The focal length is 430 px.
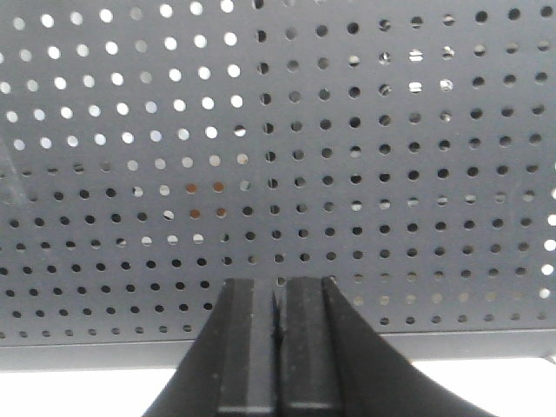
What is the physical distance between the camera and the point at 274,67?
228 mm

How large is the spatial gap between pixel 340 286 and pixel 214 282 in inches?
3.08

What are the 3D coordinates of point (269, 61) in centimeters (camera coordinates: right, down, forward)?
(-0.4, -7.0, 22.7)

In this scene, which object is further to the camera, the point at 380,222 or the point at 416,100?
the point at 380,222

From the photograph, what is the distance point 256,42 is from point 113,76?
79 mm

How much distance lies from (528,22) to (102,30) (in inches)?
8.51

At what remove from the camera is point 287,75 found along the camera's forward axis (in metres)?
0.229

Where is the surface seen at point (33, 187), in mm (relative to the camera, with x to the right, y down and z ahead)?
(-145, -5, 258)

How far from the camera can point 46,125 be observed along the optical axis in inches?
9.62

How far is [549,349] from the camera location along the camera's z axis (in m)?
0.271

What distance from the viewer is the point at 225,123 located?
0.239m

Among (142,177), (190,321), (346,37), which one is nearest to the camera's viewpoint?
(346,37)

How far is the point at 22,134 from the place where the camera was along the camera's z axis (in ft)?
0.810

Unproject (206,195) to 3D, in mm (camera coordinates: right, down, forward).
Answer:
(-42, 1, 253)

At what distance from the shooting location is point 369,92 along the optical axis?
22.9 cm

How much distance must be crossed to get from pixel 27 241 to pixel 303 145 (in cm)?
18.2

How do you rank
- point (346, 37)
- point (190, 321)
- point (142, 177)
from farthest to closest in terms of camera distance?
point (190, 321)
point (142, 177)
point (346, 37)

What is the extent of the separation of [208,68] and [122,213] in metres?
0.101

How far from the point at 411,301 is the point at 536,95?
135 millimetres

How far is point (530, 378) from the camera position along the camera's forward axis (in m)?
0.262

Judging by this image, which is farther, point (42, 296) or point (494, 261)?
point (42, 296)

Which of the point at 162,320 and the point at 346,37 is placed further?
the point at 162,320

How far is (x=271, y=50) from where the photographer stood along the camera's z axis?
0.737ft
